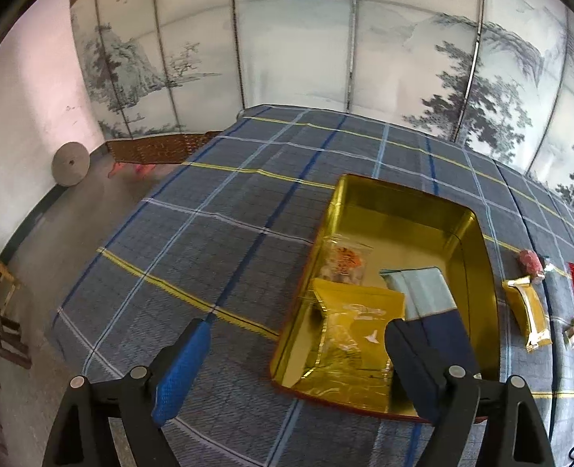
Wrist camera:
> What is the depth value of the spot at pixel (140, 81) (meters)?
1.081 metres
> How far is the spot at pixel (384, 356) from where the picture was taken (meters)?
0.139 metres
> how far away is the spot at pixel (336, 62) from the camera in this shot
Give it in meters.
0.823 metres
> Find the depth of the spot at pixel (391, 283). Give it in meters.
0.183 metres
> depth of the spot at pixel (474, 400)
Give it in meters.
0.043 metres
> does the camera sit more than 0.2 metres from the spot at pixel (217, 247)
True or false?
True
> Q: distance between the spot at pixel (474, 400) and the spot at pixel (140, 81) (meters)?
1.733 metres
